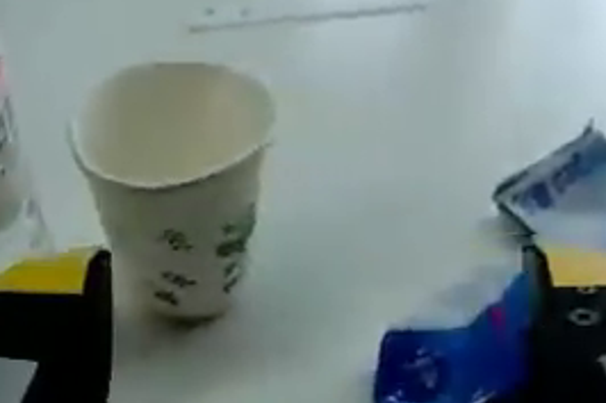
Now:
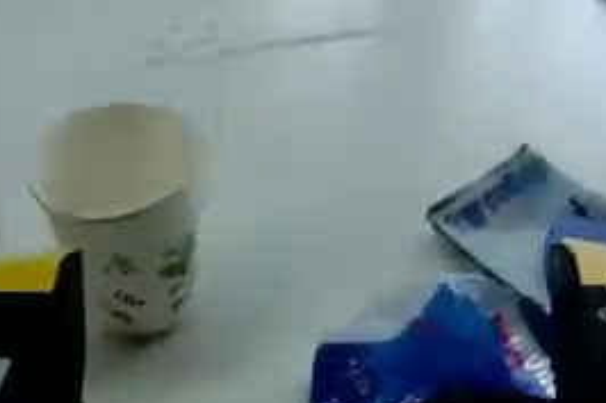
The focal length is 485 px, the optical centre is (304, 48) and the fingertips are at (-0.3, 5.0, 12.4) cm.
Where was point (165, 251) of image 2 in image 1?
[223, 227]
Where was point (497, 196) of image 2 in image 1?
[565, 177]
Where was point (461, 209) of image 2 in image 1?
[529, 189]
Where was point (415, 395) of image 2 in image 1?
[486, 389]
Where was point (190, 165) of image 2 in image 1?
[259, 128]
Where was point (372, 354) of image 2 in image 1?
[442, 342]
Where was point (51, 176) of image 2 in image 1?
[97, 138]
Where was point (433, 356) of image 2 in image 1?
[504, 346]
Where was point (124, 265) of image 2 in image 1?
[176, 240]
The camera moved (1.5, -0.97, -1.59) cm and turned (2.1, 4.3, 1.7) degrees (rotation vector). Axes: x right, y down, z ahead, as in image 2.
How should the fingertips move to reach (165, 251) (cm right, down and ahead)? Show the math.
Same point in image 1: (223, 227)
Lens distortion: too large to triangulate
Estimated depth ~ 15.2 cm
Right of the camera ~ -4.8 cm
Down from the camera ~ 7.0 cm
From the fingertips = (right, down, depth) - fingertips = (-4.8, 7.0, 15.2) - (-0.3, 5.0, 12.4) = (-4.5, 2.0, 2.8) cm
Between the fingers? no
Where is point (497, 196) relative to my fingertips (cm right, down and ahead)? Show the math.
Same point in image 1: (565, 177)
Lens distortion: too large to triangulate
Estimated depth ~ 25.6 cm
Right of the camera ~ 11.2 cm
Down from the camera ~ 8.6 cm
From the fingertips = (right, down, depth) - fingertips = (11.2, 8.6, 25.6) - (-0.3, 5.0, 12.4) = (11.5, 3.6, 13.2) cm
Between the fingers? no
